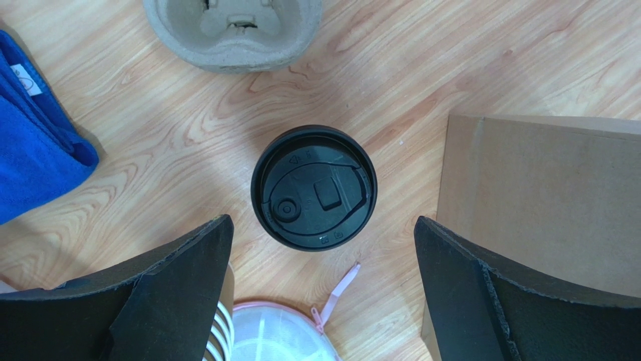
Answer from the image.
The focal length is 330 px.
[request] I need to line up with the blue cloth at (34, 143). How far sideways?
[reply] 23 cm to the left.
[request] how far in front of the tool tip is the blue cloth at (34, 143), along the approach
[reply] 10 cm.
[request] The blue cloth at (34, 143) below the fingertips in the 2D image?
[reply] No.
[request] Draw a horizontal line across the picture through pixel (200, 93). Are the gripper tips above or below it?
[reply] Below.
